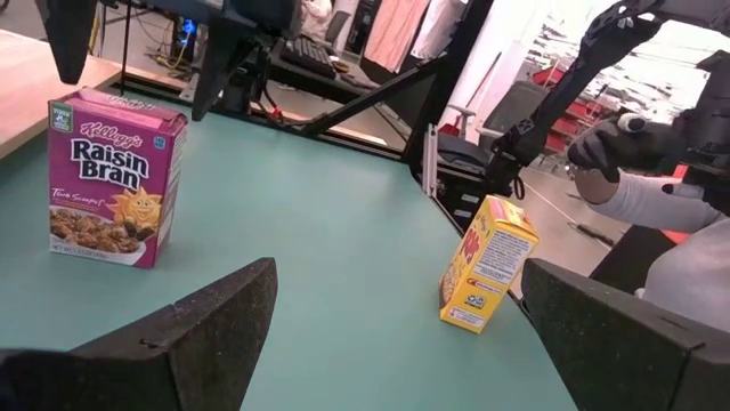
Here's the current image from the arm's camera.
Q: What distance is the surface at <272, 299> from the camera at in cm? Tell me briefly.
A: Somewhere near 10.2 centimetres.
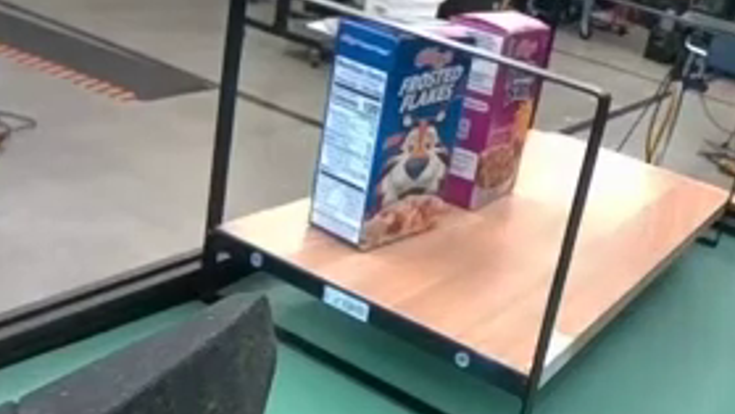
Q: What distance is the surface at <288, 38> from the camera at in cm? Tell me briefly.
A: Somewhere near 420.6 centimetres.
